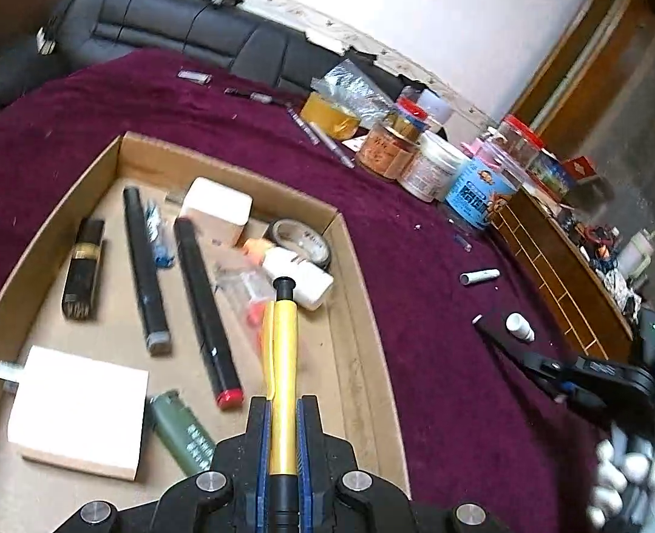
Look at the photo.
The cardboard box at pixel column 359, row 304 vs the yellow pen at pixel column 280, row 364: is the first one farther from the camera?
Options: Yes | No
Yes
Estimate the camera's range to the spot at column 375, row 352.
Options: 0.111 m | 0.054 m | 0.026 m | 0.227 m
0.227 m
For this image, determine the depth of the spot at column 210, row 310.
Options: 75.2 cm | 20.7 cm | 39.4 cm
20.7 cm
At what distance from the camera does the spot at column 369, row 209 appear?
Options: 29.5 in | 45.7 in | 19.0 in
19.0 in
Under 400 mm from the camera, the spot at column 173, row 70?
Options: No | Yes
No
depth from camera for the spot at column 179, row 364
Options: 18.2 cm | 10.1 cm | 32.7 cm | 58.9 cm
18.2 cm
